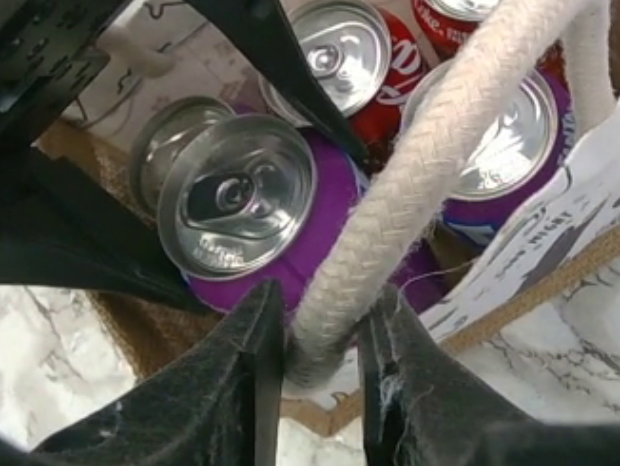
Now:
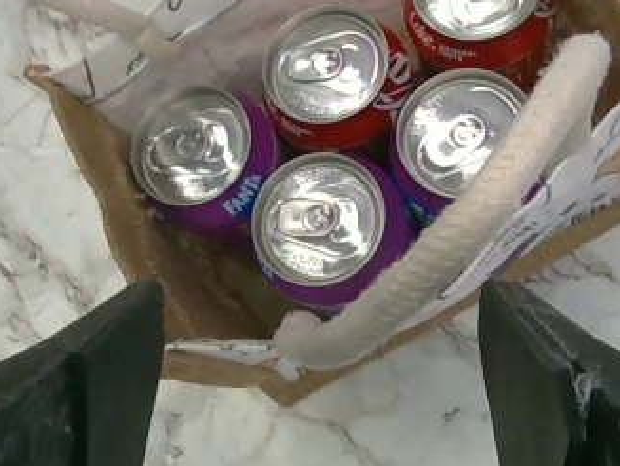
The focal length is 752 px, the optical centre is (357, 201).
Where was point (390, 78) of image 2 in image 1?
[395, 69]
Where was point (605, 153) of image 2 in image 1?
out of view
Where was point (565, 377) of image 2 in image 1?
on the gripper
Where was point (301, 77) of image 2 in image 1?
hidden
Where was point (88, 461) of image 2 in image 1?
on the gripper
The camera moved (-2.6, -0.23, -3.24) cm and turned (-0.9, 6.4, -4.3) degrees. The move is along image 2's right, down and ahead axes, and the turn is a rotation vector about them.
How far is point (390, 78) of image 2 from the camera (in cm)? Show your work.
Same point in image 1: (395, 69)
Lens distortion: small
Without the rotation = (395, 69) rotated by (0.9, -6.4, 4.3) degrees = (321, 57)
Disparity in x = 321 - 390 = -69 px
Pixels from centre = 321 - 357 = -36 px
Depth = (focal length * move right - pixels from centre * move ahead) / disparity = (752 * (-2.6) - (-36) * (-3.24)) / (-69) = (-1955.2 - 116.64) / (-69) = -2071.84 / (-69) = 30.0 cm
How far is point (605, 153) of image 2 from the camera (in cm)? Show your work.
Same point in image 1: out of view, so can't triangulate
Depth ~ 27.5 cm
